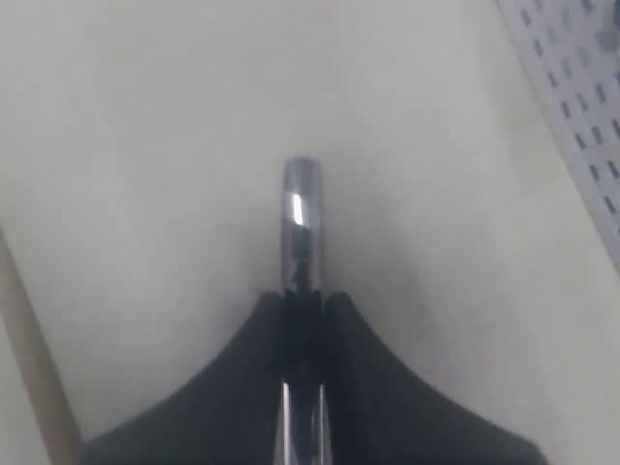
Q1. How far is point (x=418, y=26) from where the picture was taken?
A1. around 5.4 in

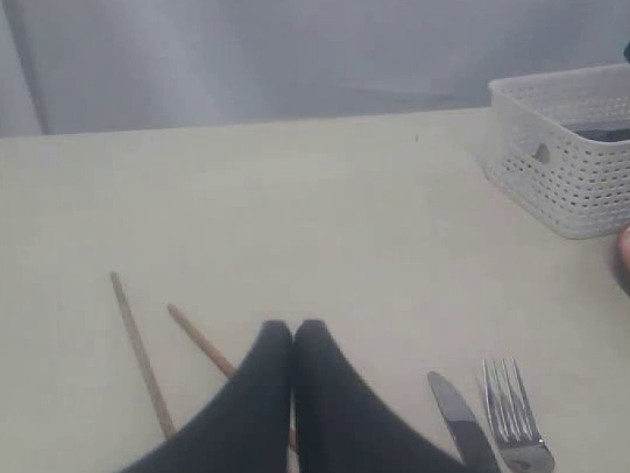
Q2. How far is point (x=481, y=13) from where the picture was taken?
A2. around 31.4 in

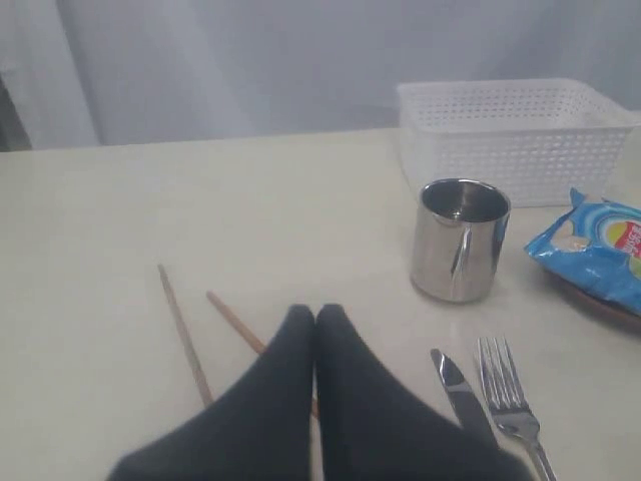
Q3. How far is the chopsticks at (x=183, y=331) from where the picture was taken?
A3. around 14.6 in

